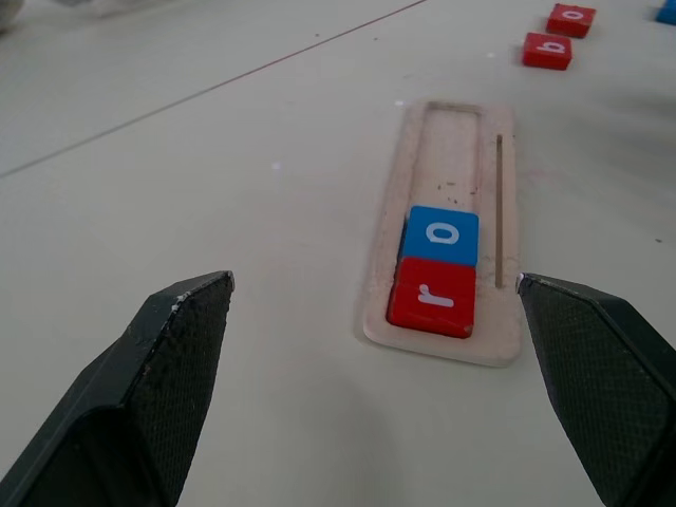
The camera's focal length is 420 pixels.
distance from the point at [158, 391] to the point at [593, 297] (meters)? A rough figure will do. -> Approximately 0.08 meters.
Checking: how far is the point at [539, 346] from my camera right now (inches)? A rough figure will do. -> It's about 4 inches away.
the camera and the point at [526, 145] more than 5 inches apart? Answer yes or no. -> Yes
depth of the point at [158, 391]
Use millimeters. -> It's 63 millimeters away.
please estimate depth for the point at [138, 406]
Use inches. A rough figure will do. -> The depth is 2 inches.
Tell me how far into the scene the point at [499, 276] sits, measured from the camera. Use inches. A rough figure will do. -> Somewhere near 7 inches.
